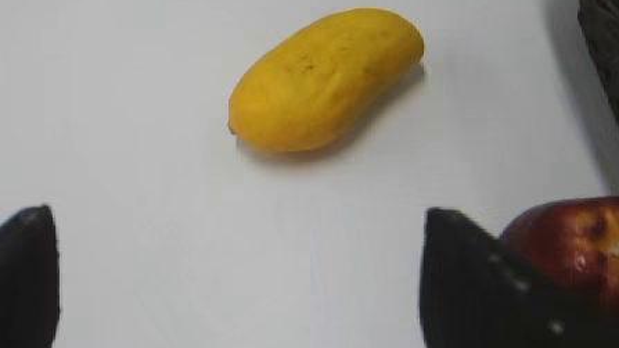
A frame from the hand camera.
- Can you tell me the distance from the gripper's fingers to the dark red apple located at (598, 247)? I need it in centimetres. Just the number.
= 21.6
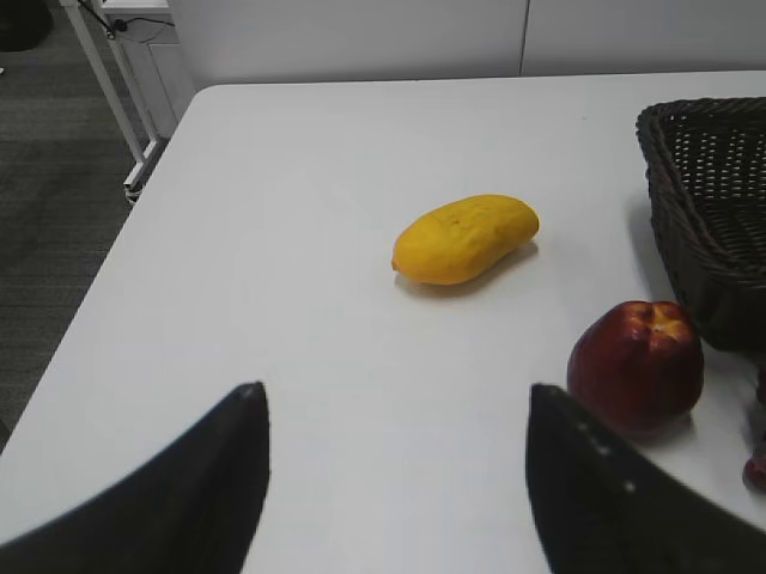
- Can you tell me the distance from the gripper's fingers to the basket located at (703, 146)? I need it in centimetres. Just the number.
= 44.6
